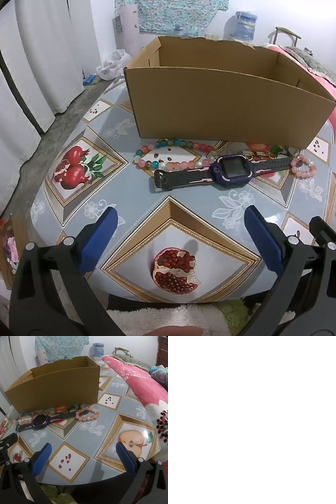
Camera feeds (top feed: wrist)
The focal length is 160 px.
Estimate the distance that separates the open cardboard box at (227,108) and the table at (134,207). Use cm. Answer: 16.3 cm
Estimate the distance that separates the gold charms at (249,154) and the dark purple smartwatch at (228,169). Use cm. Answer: 5.7 cm
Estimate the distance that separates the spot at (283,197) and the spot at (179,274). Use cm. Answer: 16.2 cm
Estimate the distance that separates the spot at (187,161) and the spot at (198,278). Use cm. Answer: 14.8 cm
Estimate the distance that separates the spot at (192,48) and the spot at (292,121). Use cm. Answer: 26.2 cm
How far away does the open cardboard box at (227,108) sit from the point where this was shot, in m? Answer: 0.174 m
